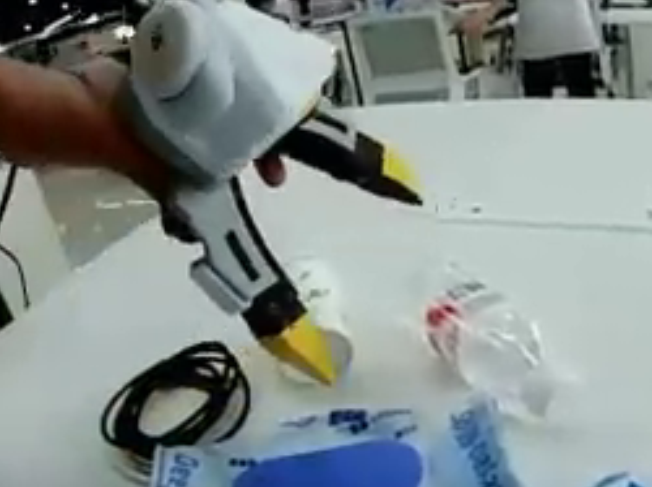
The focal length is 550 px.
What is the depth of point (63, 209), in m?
4.014
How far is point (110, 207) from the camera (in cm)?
379.3
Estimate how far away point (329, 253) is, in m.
0.573
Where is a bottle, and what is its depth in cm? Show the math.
Position in the image: (478, 332)
Endpoints: (462, 375), (518, 313)
Span in the image = √((518 - 462)² + (375 - 313)²) = 84 px
True span ≈ 5.3 cm
Distance = focal length × true span / span in the image = 550 × 5.3 / 84 = 34.7 cm
